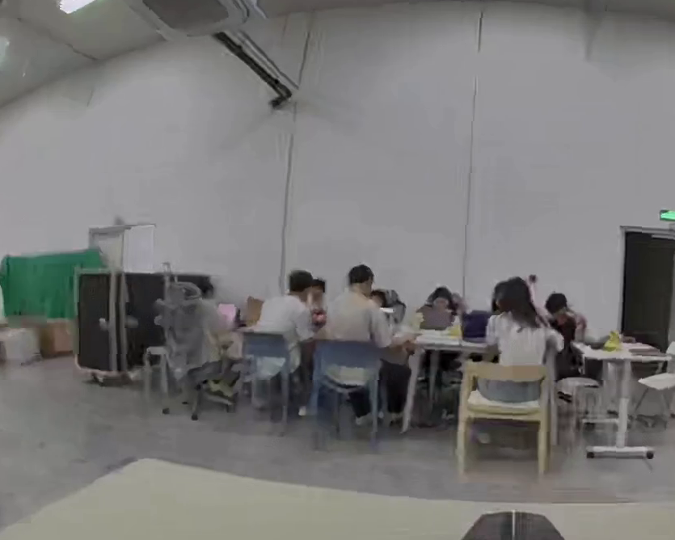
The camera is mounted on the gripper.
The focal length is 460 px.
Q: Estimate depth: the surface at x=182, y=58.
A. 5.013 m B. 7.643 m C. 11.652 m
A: B. 7.643 m
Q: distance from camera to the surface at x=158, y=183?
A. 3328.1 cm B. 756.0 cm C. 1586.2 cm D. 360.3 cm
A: B. 756.0 cm
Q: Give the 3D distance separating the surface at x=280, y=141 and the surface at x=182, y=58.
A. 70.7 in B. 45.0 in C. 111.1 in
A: C. 111.1 in
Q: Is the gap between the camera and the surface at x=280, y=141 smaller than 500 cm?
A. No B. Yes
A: A. No
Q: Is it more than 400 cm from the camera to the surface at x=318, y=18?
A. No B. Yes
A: B. Yes
